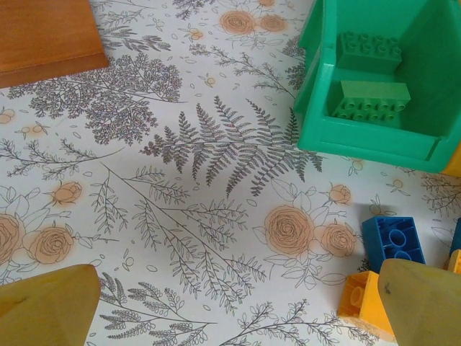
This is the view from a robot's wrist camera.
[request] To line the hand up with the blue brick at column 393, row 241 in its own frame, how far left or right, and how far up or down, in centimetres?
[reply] right 12.2; down 6.9
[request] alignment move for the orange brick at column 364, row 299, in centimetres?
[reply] right 8.1; down 7.7
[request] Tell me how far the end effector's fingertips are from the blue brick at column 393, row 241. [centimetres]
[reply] 17.3
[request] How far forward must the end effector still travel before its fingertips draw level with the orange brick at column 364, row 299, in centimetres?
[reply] 5.5
